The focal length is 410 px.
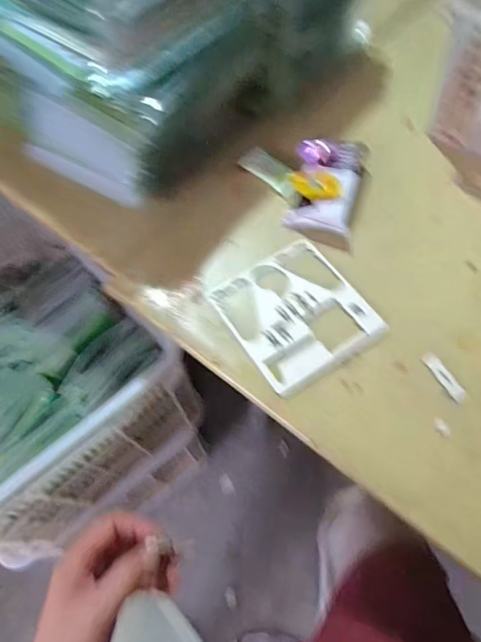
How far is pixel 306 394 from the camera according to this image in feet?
1.350

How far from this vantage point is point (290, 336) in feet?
1.450

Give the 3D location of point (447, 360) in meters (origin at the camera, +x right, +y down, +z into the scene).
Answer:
(0.214, 0.041, 0.430)

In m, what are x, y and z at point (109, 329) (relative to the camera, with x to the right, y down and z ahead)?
(-0.220, 0.015, 0.697)

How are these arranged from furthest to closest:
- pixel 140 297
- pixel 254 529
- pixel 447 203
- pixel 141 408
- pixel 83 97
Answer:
pixel 254 529 → pixel 141 408 → pixel 447 203 → pixel 140 297 → pixel 83 97

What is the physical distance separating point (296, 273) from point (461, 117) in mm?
315

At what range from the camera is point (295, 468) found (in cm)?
105.1

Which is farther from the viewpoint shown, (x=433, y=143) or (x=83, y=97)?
(x=433, y=143)

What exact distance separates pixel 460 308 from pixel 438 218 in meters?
0.135

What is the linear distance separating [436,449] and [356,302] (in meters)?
0.167

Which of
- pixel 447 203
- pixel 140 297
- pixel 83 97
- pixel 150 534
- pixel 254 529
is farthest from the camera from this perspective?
pixel 254 529

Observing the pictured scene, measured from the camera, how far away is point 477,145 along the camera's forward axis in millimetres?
559

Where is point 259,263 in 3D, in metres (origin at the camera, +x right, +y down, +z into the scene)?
(0.023, -0.067, 0.486)

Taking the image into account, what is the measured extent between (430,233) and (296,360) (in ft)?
0.824

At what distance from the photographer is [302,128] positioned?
2.098 ft

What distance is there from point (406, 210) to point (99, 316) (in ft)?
1.660

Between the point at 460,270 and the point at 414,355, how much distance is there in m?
0.136

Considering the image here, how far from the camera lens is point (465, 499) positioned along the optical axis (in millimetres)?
369

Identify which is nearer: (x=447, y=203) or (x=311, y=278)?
(x=311, y=278)

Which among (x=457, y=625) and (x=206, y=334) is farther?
(x=457, y=625)

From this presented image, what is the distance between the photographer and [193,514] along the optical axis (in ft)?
3.481

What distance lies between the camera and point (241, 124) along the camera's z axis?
1.960 ft

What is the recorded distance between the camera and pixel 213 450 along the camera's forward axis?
3.654 feet
